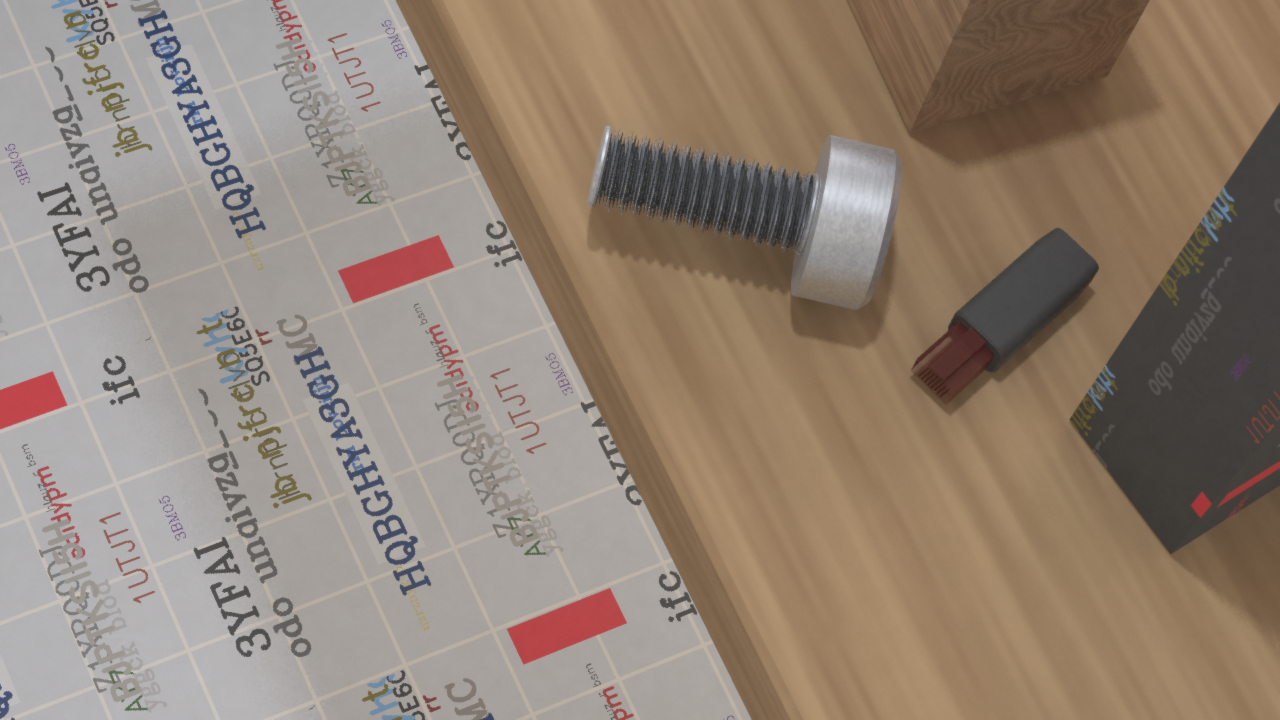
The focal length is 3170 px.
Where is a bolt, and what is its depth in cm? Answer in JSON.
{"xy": [771, 205], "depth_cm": 72.4}
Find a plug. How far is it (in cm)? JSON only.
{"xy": [1007, 314], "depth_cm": 73.6}
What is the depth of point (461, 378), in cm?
163.3
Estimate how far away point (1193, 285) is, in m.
0.664
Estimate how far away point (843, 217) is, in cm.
71.3
